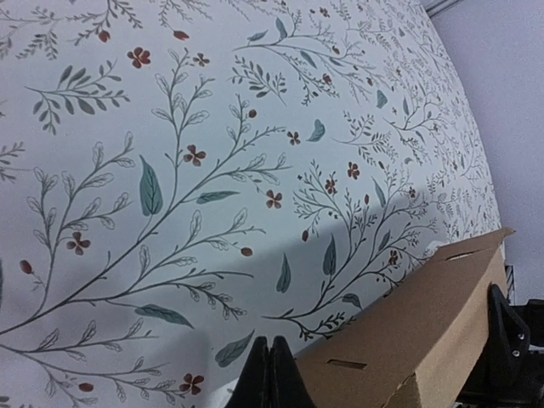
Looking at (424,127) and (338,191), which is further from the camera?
(424,127)

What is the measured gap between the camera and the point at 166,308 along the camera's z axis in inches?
5.84

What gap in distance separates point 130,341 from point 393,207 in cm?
26.0

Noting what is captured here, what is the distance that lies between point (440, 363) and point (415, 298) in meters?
0.077

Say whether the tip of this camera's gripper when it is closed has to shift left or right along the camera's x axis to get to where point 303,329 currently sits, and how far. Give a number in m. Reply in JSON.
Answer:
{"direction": "right", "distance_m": 0.025}

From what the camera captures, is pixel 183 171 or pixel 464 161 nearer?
pixel 183 171

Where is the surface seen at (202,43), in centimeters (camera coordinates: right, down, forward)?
(-5.0, -11.8, 19.4)

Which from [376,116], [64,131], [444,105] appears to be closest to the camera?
[64,131]

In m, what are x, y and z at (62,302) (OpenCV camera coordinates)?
(-0.107, 0.053, 0.118)

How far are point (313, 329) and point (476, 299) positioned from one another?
11.8 cm

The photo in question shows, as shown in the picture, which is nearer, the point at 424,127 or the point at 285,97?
the point at 285,97

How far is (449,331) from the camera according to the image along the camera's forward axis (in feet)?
0.404

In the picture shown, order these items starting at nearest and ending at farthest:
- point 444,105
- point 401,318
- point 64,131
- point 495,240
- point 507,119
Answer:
1. point 64,131
2. point 401,318
3. point 495,240
4. point 444,105
5. point 507,119

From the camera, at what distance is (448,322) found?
13.0 cm

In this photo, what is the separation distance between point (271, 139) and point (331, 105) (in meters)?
0.085

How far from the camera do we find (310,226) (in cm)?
21.4

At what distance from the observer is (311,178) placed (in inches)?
8.83

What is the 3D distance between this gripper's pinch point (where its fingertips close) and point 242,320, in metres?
0.084

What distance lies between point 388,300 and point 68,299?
22.3 cm

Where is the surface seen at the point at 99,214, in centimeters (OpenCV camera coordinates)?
(-9.2, 0.8, 13.8)

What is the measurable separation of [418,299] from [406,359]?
79 millimetres

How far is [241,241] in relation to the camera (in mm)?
182

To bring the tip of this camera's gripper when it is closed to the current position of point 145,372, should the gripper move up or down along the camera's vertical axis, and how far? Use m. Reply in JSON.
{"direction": "down", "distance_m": 0.044}

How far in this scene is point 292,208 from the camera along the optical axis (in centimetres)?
20.9

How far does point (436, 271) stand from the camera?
22.2cm

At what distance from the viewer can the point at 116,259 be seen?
139 millimetres

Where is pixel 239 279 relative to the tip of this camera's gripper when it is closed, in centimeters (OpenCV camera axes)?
(-1.9, -0.3, 8.3)
